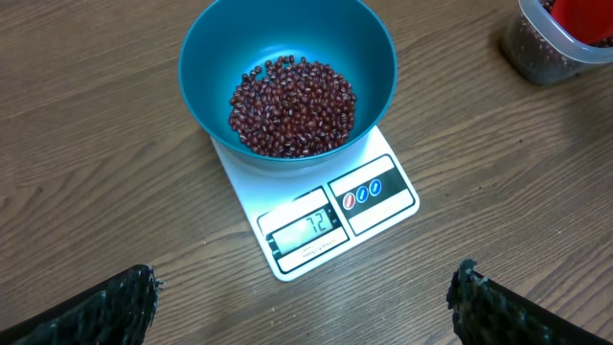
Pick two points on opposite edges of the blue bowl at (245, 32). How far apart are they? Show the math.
Real size ≈ 16.2 cm
Edge pixels: (180, 83), (395, 83)
Size in pixels = 395 - 180 = 215 px
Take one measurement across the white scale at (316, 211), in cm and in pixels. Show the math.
Real size ≈ 15.1 cm
Edge pixels: (245, 213), (386, 143)
Size in pixels = sqrt((386 - 245)^2 + (213 - 143)^2) = 157 px
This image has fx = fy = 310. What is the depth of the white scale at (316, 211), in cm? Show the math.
Distance = focal length * real size / size in pixels = 310 * 15.1 / 157 = 29.8 cm
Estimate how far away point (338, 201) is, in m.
0.290
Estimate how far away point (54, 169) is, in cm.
31.3
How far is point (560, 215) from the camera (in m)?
0.310
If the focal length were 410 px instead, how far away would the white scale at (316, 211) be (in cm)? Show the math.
Distance = focal length * real size / size in pixels = 410 * 15.1 / 157 = 39.4 cm
